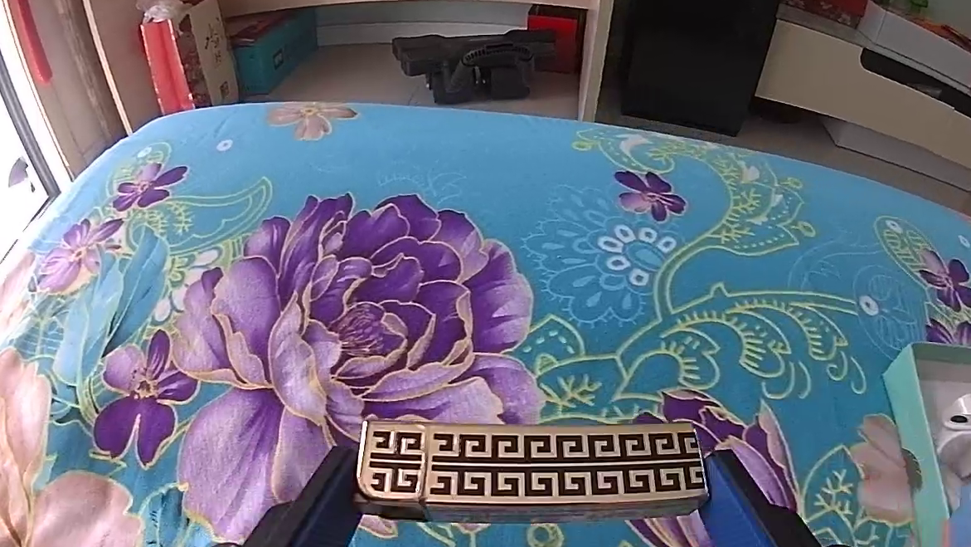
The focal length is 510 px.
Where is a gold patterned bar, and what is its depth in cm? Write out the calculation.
Pixel: (531, 471)
Opposite edges: (531, 522), (532, 426)
Span in the image = √((532 − 531)² + (522 − 426)²) = 96 px
Actual span ≈ 2.2 cm
Depth = focal length × actual span / span in the image = 510 × 2.2 / 96 = 11.7 cm
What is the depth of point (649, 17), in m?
1.002
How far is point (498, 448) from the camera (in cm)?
11.2
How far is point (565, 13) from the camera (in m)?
1.219
